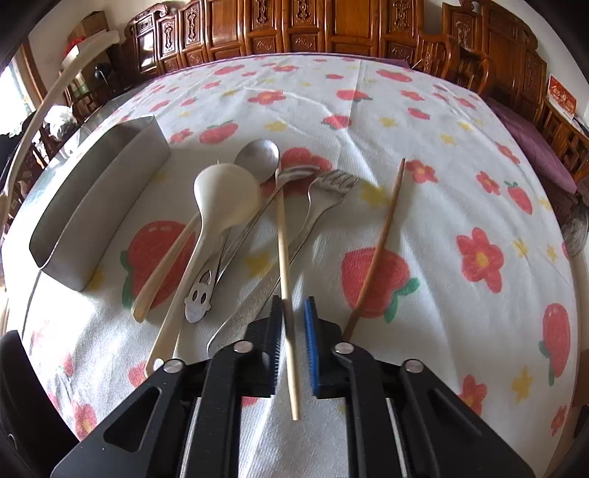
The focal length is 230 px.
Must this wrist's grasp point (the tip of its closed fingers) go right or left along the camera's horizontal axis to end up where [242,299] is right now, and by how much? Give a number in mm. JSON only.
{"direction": "left", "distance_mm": 33}

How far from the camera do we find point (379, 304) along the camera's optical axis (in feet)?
0.420

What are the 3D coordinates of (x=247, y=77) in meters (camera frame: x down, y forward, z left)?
(-0.336, 0.346, 0.090)

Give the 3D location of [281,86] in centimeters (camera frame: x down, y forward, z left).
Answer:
(-26.4, 30.1, 2.0)

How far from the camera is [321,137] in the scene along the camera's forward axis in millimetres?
212

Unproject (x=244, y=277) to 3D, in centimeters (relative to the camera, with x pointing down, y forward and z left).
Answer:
(1.9, 14.3, 3.1)

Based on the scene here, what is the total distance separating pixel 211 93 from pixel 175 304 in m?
0.377

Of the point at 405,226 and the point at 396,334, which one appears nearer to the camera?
the point at 396,334

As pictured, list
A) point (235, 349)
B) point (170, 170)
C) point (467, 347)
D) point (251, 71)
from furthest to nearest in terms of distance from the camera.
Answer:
1. point (251, 71)
2. point (170, 170)
3. point (467, 347)
4. point (235, 349)

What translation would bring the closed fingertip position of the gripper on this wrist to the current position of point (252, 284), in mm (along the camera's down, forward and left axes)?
(-14, 12, 27)

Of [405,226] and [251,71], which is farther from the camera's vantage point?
[251,71]

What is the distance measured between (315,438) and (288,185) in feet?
0.591

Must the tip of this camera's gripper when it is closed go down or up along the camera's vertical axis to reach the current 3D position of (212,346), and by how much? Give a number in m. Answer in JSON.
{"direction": "down", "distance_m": 0.023}

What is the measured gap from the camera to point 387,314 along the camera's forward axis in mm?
124

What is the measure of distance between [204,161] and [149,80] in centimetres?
166.2

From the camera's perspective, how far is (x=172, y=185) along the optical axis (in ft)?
0.648

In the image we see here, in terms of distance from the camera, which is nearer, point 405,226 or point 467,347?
point 467,347

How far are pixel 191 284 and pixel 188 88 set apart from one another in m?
0.473

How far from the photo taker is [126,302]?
139mm

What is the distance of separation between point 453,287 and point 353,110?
233 millimetres

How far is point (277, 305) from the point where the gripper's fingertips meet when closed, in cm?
2.1

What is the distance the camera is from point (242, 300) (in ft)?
0.446

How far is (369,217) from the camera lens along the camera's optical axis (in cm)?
15.9

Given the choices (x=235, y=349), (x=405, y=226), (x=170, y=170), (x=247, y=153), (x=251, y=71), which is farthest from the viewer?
(x=251, y=71)

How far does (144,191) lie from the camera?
20.0cm

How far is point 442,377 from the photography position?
9.9 cm

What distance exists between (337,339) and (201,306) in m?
0.090
